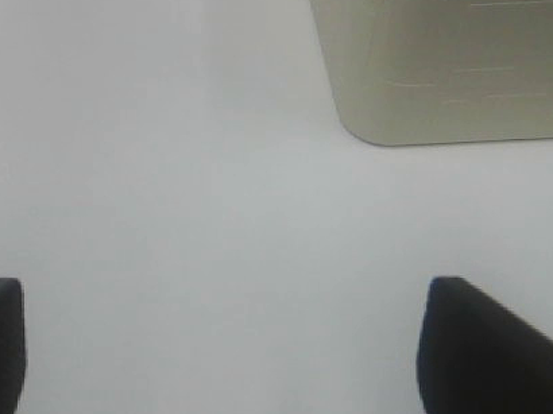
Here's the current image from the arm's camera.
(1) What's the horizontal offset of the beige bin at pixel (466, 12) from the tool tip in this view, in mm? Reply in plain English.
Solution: The left/right gap between the gripper fingers and the beige bin at pixel (466, 12) measures 135 mm to the right.
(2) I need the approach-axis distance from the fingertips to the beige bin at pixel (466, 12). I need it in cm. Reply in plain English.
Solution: The forward offset of the beige bin at pixel (466, 12) from the gripper's fingertips along the tool axis is 26.1 cm.
